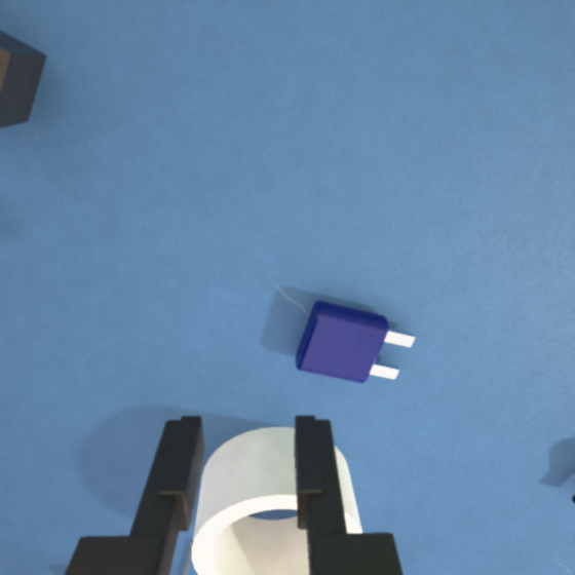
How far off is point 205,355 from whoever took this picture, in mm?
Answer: 241 mm
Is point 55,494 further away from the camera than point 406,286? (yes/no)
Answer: Yes
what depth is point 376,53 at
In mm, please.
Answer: 180 mm
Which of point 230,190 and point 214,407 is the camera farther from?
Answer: Point 214,407
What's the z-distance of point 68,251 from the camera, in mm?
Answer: 210 mm
